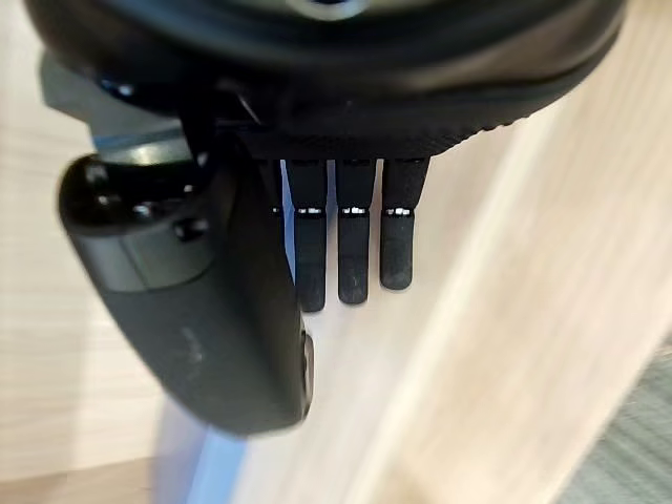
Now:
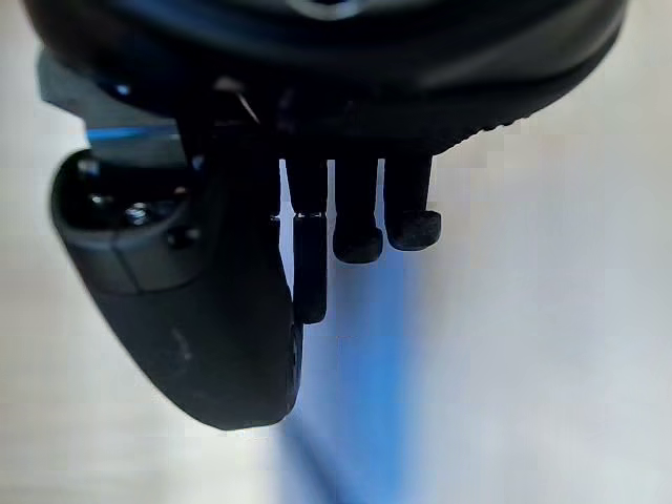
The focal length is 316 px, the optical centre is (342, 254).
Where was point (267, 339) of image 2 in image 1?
on the gripper
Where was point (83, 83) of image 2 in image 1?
on the gripper
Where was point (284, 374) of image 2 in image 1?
on the gripper
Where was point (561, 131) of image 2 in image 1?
hidden
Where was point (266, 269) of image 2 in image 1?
on the gripper
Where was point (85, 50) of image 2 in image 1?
on the gripper
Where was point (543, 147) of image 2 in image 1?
hidden
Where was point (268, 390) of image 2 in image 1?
on the gripper
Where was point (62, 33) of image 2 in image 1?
on the gripper
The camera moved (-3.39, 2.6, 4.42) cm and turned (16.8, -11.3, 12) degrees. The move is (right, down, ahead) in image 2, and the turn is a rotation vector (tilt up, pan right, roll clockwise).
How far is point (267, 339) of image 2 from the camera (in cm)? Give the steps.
Same point in image 1: it moves with the camera, so can't triangulate
Depth ≈ 6.9 cm
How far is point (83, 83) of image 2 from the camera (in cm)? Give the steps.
Same point in image 1: it moves with the camera, so can't triangulate
Depth ≈ 4.1 cm
